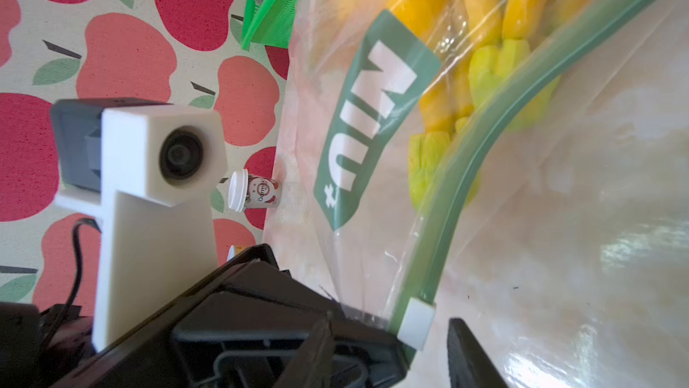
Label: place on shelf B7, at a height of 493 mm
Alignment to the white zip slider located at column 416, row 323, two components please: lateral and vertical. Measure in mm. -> right: 10 mm / up: 7 mm
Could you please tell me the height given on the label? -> The height given is 493 mm.
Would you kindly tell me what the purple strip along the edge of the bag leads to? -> The strip is green, not purple.
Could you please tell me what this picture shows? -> A black gripper is at the white slider of a clear zip bag with yellow items inside, on a surface beside a fruit-patterned cloth.
